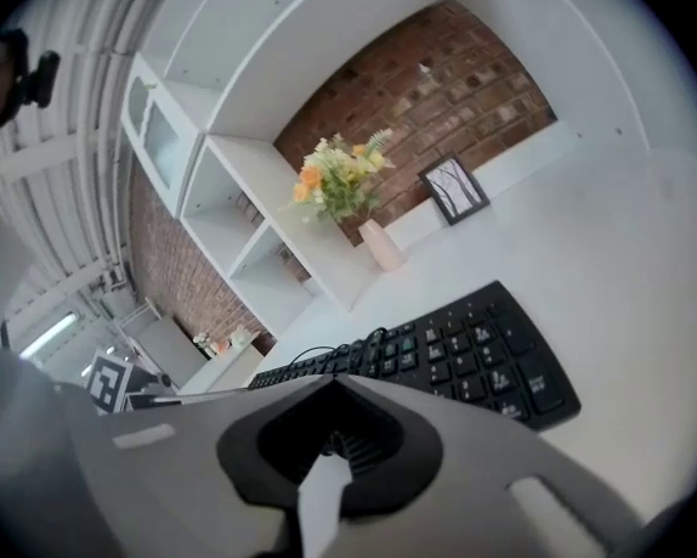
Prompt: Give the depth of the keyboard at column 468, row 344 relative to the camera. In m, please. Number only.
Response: 0.115

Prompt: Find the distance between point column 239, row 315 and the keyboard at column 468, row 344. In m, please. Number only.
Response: 1.237

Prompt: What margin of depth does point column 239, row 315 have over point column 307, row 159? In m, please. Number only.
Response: 0.759

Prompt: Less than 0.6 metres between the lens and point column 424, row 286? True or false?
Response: true

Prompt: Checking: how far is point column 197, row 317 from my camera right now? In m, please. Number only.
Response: 1.306

